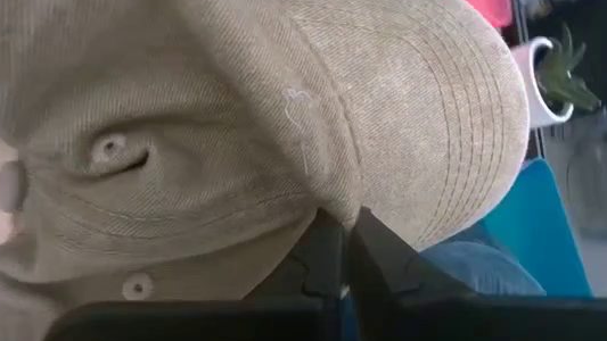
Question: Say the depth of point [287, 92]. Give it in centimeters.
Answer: 10.0 centimeters.

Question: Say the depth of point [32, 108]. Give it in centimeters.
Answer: 12.2 centimeters.

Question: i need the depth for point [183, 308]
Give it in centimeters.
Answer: 3.5 centimeters.

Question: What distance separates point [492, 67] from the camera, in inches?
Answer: 5.2 inches.

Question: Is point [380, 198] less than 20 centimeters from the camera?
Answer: Yes.

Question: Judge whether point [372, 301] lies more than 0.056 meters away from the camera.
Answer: Yes.

